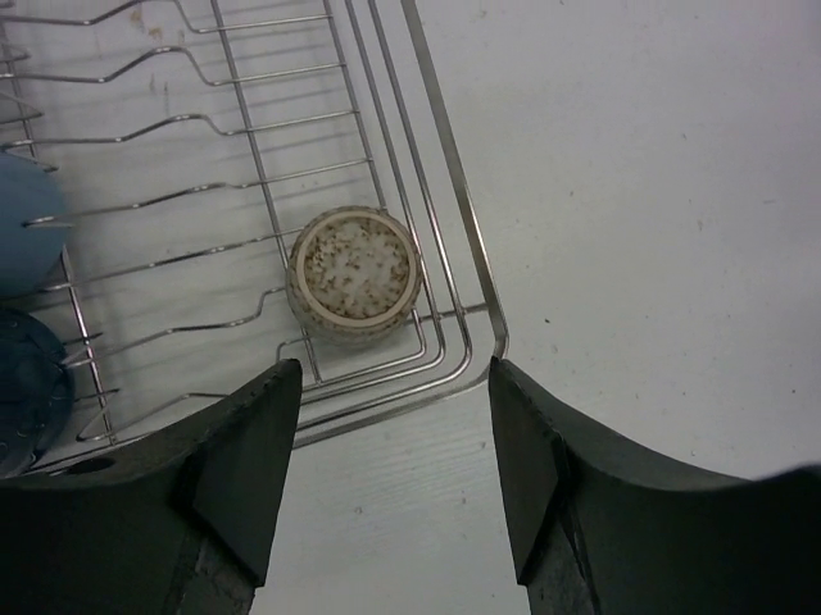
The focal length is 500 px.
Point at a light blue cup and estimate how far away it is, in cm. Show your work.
Pixel: (30, 192)
Opposite edges: (33, 163), (33, 290)
Size in pixels = 290 - 163 = 127 px
Actual size ~ 6.1 cm
Distance from the camera = focal length * actual size / size in pixels = 500 * 6.1 / 127 = 24.0 cm
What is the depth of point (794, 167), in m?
0.37
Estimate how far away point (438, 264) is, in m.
0.32
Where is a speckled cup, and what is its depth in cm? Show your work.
Pixel: (354, 263)
Opposite edges: (328, 340), (379, 211)
Size in pixels = sqrt((379 - 328)**2 + (340 - 211)**2) = 139 px
Actual size ~ 6.8 cm
Distance from the camera = focal length * actual size / size in pixels = 500 * 6.8 / 139 = 24.5 cm
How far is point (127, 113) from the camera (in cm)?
28.9
